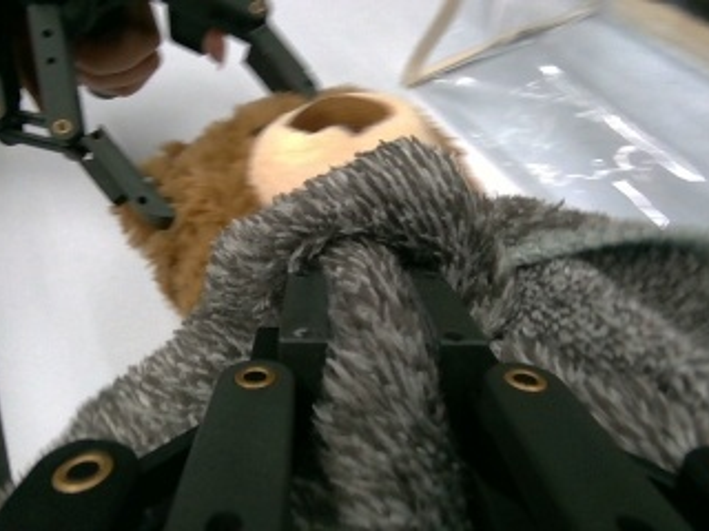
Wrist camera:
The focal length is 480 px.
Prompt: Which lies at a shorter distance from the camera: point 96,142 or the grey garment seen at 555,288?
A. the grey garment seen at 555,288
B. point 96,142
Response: A

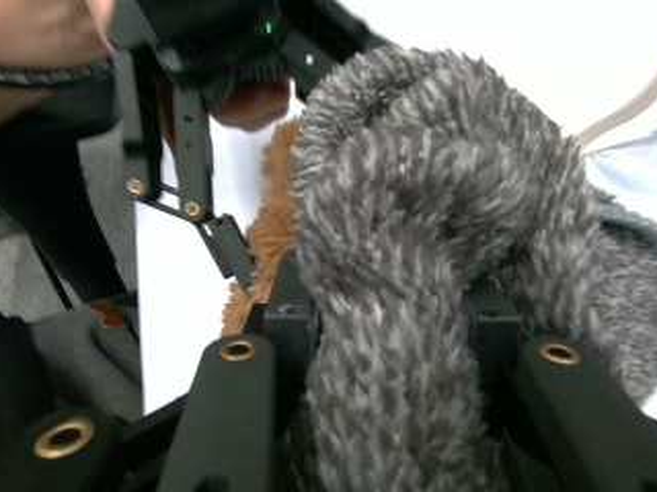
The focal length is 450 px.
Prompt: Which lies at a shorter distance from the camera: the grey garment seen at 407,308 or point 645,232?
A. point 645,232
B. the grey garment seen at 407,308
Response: B

